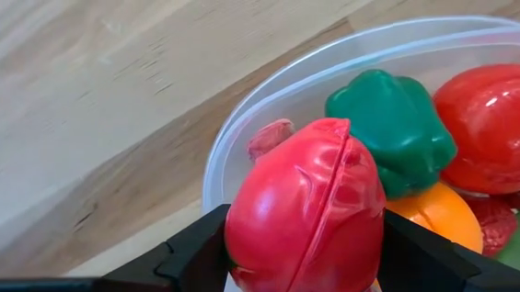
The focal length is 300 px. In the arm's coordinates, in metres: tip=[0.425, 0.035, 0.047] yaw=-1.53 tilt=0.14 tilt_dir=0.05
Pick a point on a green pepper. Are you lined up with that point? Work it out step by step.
Green pepper: at (396, 129)
Where the gripper would land: (304, 219)
Offset right in the image ≈ 0.031 m
Offset up in the image ≈ 0.033 m
Image right, in the arm's axes = (cos(yaw), sin(yaw)) = (cos(-1.53), sin(-1.53)) = (0.041, -0.999)
Image up, in the arm's axes = (-sin(yaw), cos(yaw)) = (0.999, 0.041)
Move = offset right × image right + offset up × image up = 0.031 × (0.041, -0.999) + 0.033 × (0.999, 0.041) = (0.034, -0.030) m
Target = tip + move = (0.425, 0.035) + (0.034, -0.030) = (0.459, 0.005) m
Length of the move = √(0.034² + (-0.030)²) = 0.045 m
Lined up (within 0.02 m)? 0.045 ≥ 0.02, so no
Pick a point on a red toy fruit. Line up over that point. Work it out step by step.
Red toy fruit: at (308, 220)
Where the gripper would land: (304, 219)
Offset right in the image ≈ -0.002 m
Offset up in the image ≈ 0.013 m
Image right, in the arm's axes = (cos(yaw), sin(yaw)) = (cos(-1.53), sin(-1.53)) = (0.041, -0.999)
Image up, in the arm's axes = (-sin(yaw), cos(yaw)) = (0.999, 0.041)
Move = offset right × image right + offset up × image up = -0.002 × (0.041, -0.999) + 0.013 × (0.999, 0.041) = (0.013, 0.003) m
Target = tip + move = (0.425, 0.035) + (0.013, 0.003) = (0.438, 0.038) m
Length of the move = √(0.013² + 0.003²) = 0.013 m
Lined up to begin with (within 0.02 m)? 0.013 < 0.02, so yes
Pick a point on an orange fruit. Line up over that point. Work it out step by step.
Orange fruit: at (437, 216)
Where the gripper would land: (304, 219)
Offset right in the image ≈ 0.050 m
Offset up in the image ≈ 0.000 m
Image right, in the arm's axes = (cos(yaw), sin(yaw)) = (cos(-1.53), sin(-1.53)) = (0.041, -0.999)
Image up, in the arm's axes = (-sin(yaw), cos(yaw)) = (0.999, 0.041)
Move = offset right × image right + offset up × image up = 0.050 × (0.041, -0.999) + 0.000 × (0.999, 0.041) = (0.002, -0.050) m
Target = tip + move = (0.425, 0.035) + (0.002, -0.050) = (0.427, -0.015) m
Length of the move = √(0.002² + (-0.050)²) = 0.050 m
Lined up to begin with (within 0.02 m)? 0.050 ≥ 0.02, so no
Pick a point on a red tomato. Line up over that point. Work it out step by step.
Red tomato: at (505, 124)
Where the gripper would land: (304, 219)
Offset right in the image ≈ 0.072 m
Offset up in the image ≈ 0.034 m
Image right, in the arm's axes = (cos(yaw), sin(yaw)) = (cos(-1.53), sin(-1.53)) = (0.041, -0.999)
Image up, in the arm's axes = (-sin(yaw), cos(yaw)) = (0.999, 0.041)
Move = offset right × image right + offset up × image up = 0.072 × (0.041, -0.999) + 0.034 × (0.999, 0.041) = (0.037, -0.071) m
Target = tip + move = (0.425, 0.035) + (0.037, -0.071) = (0.462, -0.036) m
Length of the move = √(0.037² + (-0.071)²) = 0.080 m
Lined up to begin with (within 0.02 m)? 0.080 ≥ 0.02, so no
